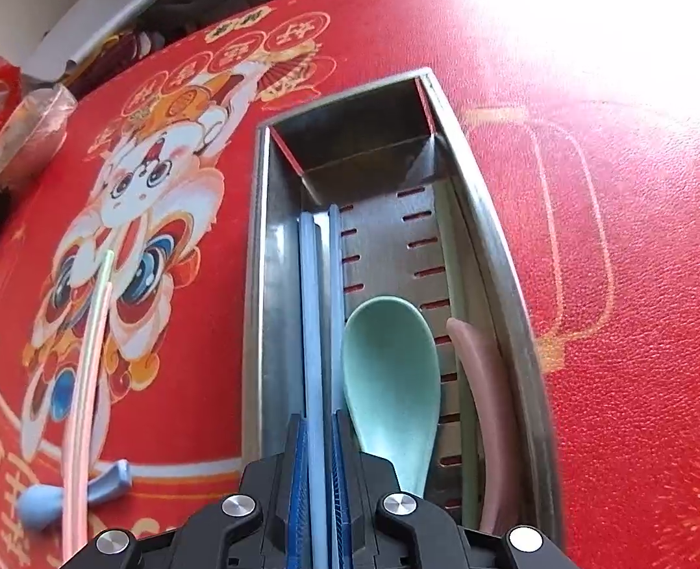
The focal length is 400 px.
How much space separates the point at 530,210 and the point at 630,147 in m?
0.081

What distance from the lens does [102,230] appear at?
11.60 inches

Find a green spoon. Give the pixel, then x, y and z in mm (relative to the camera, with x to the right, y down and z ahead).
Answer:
(394,369), at (16, 31, 144)

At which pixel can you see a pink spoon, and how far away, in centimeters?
(483, 382), 12.1 centimeters

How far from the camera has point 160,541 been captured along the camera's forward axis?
0.063 m

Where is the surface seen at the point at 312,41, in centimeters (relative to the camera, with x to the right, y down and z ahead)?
(-2.9, -22.6, 32.2)

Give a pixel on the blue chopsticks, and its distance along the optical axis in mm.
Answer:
(312, 316), 176 mm

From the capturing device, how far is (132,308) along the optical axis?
23.3 centimetres

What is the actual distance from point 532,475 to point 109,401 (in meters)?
0.227

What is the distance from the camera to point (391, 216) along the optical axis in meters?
0.195

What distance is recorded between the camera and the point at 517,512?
10.1 centimetres

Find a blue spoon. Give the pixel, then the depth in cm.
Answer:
(39,506), 16.6 cm

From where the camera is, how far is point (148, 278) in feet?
0.787

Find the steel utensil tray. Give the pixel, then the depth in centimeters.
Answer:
(509, 290), 11.8 centimeters

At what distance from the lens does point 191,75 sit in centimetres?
38.5

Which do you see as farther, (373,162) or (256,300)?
(373,162)

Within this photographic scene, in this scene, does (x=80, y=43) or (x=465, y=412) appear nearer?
(x=465, y=412)

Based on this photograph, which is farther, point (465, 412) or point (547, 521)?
point (465, 412)

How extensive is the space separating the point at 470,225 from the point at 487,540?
0.121 metres

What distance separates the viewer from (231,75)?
0.343 meters

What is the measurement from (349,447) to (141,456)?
14.6 cm

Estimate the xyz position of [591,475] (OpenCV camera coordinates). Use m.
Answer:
(0.090, 0.065, 0.114)
